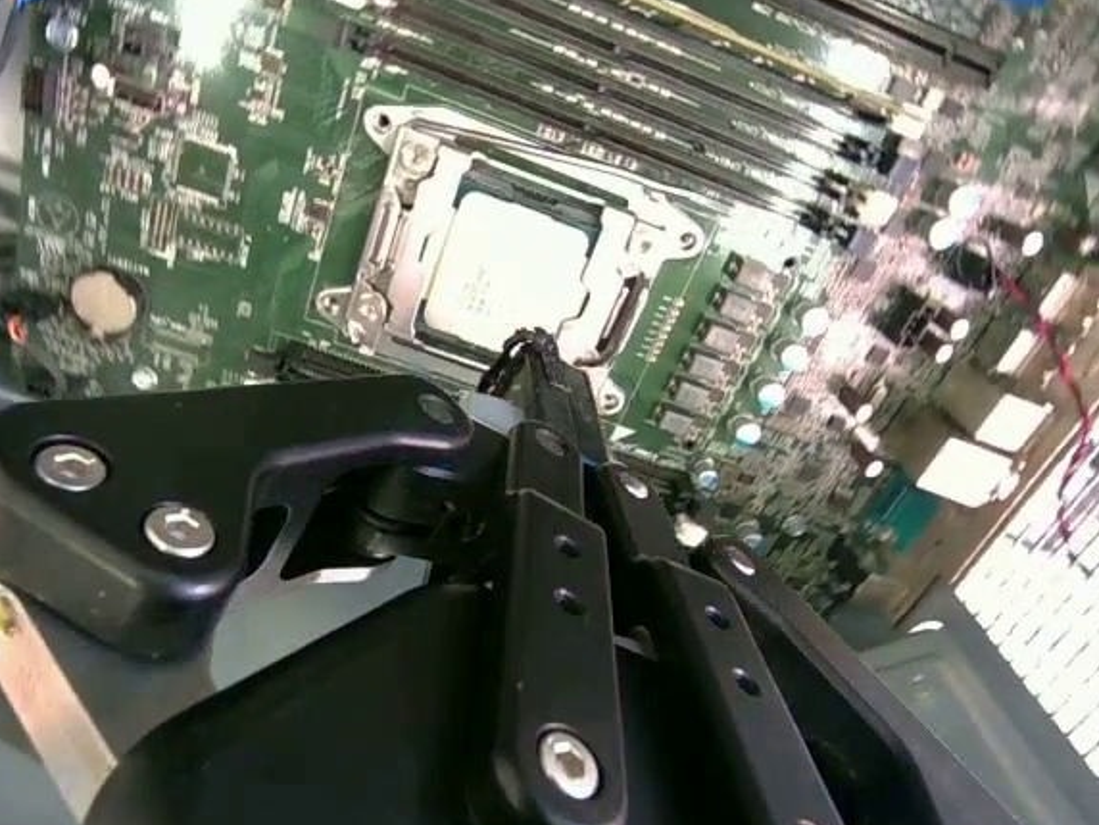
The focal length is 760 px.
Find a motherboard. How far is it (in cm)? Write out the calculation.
Position in the image: (756, 197)
Edges: (27, 297), (1067, 297)
Span in the image = 1067 - 27 = 1040 px
True span: about 31.3 cm
Depth = focal length * true span / span in the image = 760 * 31.3 / 1040 = 22.9 cm
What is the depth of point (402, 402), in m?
0.11
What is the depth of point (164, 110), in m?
0.21
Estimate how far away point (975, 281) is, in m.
0.22
